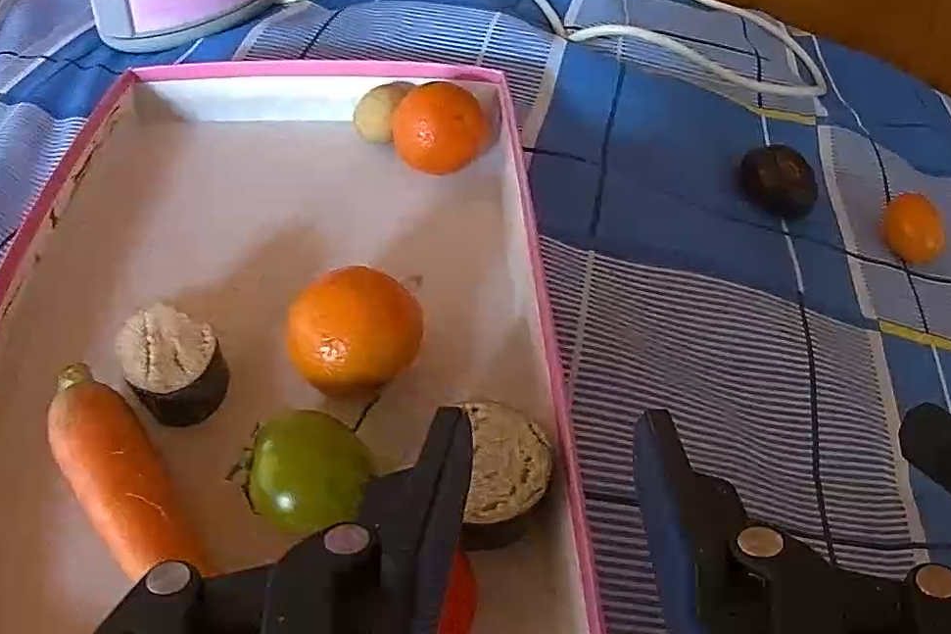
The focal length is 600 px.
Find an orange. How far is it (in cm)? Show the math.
Location: (356, 328)
Opposite edges: (315, 282), (391, 378)
Apparent size = √((391 − 315)² + (378 − 282)²) = 122 px
Physical size ≈ 3.4 cm
Depth = focal length × physical size / apparent size = 600 × 3.4 / 122 = 16.7 cm
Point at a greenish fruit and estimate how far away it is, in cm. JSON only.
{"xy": [307, 465], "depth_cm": 13.2}
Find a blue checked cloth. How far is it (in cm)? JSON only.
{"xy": [785, 346], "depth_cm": 22.9}
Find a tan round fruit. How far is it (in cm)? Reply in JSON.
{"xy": [371, 116], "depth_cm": 24.7}
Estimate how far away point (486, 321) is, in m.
0.205
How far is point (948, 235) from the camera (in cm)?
30.8
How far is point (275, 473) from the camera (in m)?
0.129
